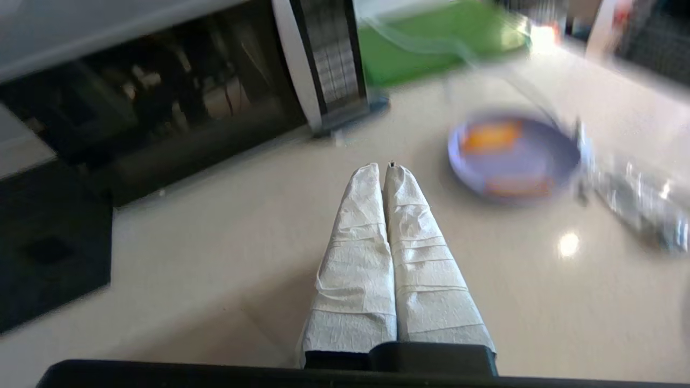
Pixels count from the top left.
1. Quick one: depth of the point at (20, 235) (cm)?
67.1cm
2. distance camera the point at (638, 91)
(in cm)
63.1cm
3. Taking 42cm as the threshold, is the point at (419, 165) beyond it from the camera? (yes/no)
yes
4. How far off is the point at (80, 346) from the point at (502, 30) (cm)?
101.5cm
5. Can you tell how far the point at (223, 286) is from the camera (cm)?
51.7cm
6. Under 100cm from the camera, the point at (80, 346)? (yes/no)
yes
